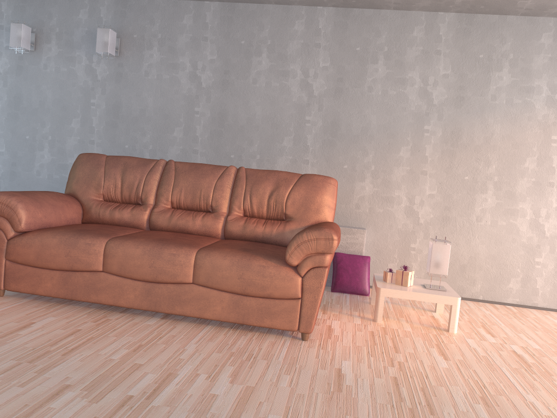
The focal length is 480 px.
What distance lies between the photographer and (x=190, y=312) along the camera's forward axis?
110 inches

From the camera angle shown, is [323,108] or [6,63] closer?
[323,108]

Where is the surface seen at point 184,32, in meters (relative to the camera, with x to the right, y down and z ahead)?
(-0.88, -1.65, 4.52)

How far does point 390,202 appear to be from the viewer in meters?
4.31

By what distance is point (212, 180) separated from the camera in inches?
138

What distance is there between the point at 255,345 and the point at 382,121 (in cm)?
251

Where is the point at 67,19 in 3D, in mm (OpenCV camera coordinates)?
(-2046, -1840, 4681)

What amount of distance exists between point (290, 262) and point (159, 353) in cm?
84

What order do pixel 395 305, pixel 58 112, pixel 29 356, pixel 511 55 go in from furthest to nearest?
pixel 58 112 → pixel 511 55 → pixel 395 305 → pixel 29 356

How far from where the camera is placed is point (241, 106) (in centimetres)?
447

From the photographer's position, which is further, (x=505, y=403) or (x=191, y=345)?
(x=191, y=345)

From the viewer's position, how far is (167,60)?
4554mm

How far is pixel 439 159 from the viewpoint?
4237 millimetres

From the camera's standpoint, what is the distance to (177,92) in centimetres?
456

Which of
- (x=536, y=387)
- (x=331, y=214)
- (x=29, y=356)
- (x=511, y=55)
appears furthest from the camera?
(x=511, y=55)

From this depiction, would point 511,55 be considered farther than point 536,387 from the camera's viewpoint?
Yes

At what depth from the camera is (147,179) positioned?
3.57 metres

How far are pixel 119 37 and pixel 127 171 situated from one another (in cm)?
173

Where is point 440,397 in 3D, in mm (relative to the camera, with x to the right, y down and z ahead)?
(726, 843, 2158)

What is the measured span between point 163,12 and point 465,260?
11.7 ft

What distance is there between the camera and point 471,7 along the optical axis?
4.00 meters

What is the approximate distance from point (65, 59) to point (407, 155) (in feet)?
11.2

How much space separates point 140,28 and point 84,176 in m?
1.76
